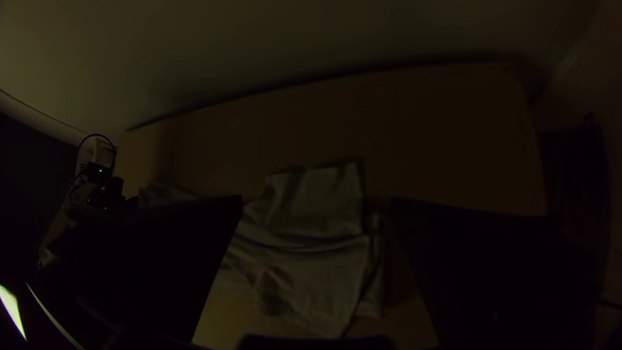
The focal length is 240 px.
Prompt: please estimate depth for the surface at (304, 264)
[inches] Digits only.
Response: 14.3

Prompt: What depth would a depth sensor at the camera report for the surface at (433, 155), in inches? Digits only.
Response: 12.6

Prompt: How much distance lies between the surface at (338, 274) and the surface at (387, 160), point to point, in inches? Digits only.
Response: 7.6

